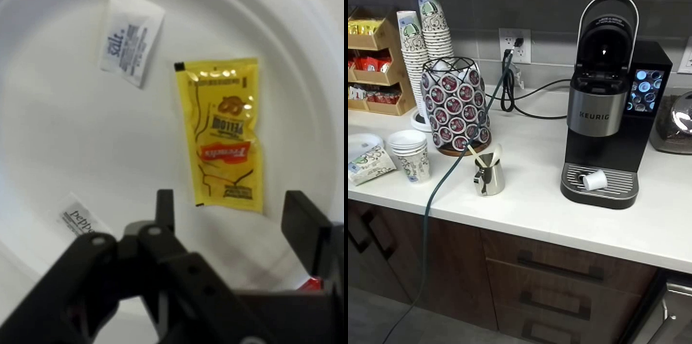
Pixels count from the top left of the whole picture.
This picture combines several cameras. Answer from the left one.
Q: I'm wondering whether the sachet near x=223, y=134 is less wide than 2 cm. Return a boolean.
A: false
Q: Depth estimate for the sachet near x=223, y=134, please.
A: 173 mm
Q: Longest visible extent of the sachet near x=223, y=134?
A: 77 mm
